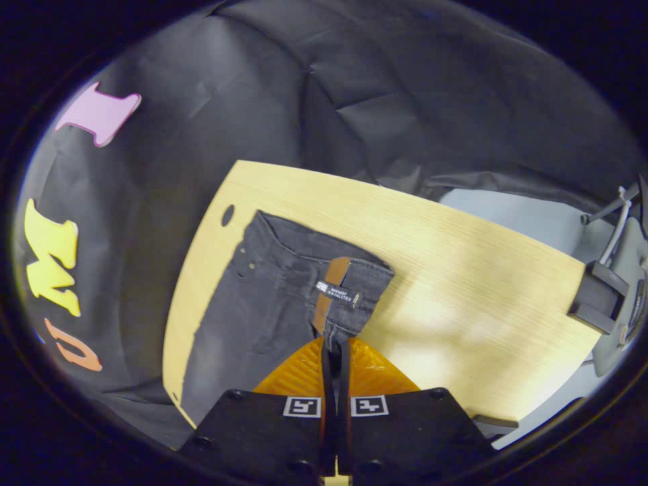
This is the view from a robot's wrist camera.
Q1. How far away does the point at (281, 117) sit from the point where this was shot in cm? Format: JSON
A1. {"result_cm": 55.3}

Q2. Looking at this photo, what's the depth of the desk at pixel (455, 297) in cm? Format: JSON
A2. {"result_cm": 16.2}

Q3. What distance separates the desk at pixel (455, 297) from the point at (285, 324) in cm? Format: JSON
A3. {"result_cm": 19.7}

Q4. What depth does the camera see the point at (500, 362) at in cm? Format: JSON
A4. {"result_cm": 11.4}

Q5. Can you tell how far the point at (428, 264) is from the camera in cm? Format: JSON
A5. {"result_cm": 18.5}

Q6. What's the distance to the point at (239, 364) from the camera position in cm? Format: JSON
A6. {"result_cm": 28.0}

